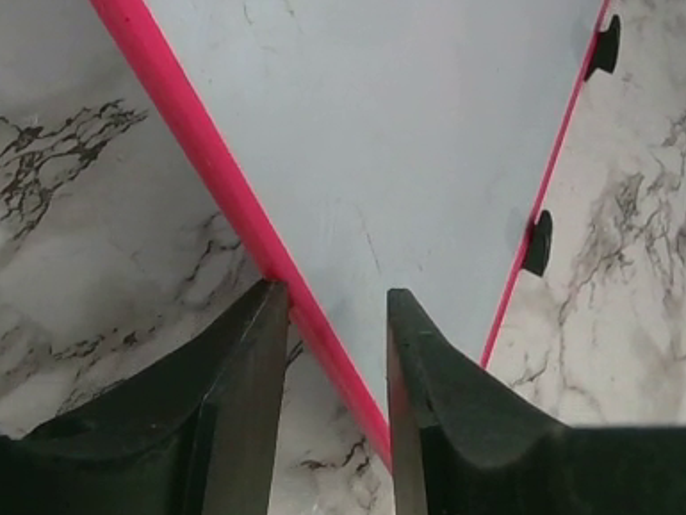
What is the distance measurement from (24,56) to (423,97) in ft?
0.423

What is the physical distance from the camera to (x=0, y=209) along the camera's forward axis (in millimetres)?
208

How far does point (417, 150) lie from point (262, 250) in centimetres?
7.5

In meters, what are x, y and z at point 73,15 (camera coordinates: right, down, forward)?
(-0.091, -0.082, 0.234)

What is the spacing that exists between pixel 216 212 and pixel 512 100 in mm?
119

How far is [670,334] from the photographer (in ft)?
1.297

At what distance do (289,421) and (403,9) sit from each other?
0.469 feet

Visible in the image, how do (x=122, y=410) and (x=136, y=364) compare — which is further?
(x=136, y=364)

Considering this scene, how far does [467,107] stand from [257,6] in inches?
4.34

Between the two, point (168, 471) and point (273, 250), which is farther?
point (273, 250)

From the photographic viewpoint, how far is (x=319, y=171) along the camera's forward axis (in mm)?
154

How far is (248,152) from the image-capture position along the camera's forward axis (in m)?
0.132

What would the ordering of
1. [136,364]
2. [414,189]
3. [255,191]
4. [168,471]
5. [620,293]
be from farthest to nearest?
1. [620,293]
2. [136,364]
3. [414,189]
4. [255,191]
5. [168,471]

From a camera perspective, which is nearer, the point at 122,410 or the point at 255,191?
the point at 122,410

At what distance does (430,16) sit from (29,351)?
15.1 cm

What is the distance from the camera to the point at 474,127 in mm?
233

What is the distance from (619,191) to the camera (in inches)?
15.75

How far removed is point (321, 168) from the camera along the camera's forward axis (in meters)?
0.155

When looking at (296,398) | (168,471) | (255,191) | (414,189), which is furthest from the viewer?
(296,398)

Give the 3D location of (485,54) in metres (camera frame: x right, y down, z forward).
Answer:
(0.049, -0.070, 0.234)

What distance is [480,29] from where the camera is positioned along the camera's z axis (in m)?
0.229

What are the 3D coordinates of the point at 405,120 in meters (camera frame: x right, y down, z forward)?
(0.017, -0.038, 0.189)

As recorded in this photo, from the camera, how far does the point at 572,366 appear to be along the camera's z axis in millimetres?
340
